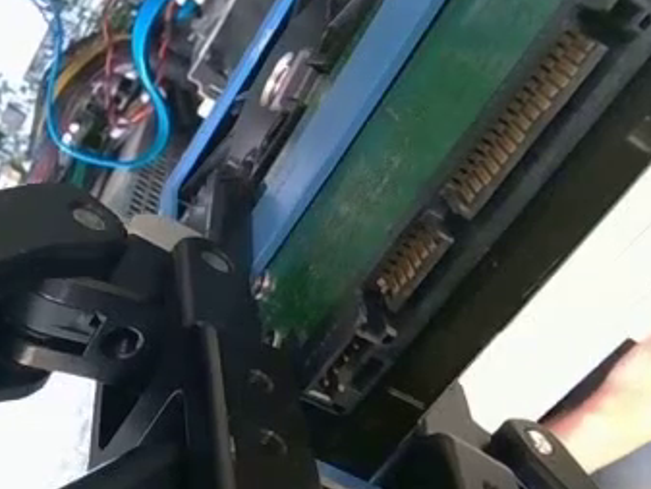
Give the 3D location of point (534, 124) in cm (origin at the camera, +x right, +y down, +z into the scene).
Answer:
(2.6, -1.5, 9.8)

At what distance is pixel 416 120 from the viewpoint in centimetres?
11.7

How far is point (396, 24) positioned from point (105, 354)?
0.239 ft

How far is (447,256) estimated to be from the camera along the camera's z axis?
105 mm

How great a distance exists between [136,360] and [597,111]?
68mm

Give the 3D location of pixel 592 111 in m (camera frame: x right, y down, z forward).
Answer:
(0.031, -0.016, 0.094)

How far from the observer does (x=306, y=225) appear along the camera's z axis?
0.438ft

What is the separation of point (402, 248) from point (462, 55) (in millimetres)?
29

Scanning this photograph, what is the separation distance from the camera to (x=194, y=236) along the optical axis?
11.9cm

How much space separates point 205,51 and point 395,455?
0.196m

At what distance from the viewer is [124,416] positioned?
0.349 ft

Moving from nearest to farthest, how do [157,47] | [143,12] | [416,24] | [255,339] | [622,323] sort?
[255,339], [416,24], [143,12], [157,47], [622,323]

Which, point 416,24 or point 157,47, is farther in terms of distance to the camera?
point 157,47

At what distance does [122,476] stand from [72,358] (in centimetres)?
3.0

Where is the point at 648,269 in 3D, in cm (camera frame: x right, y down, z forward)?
(20.6, 1.7, 51.0)

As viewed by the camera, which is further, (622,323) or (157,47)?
(622,323)

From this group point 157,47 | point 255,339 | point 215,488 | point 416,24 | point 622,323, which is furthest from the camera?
point 622,323

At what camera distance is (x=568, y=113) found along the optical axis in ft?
0.313

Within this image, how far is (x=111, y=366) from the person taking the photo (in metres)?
0.105

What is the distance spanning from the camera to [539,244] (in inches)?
3.94

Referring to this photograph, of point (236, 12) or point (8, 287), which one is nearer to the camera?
point (8, 287)

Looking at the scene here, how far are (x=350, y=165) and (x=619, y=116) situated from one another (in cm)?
4.7

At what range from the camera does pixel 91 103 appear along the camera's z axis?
1.223 feet
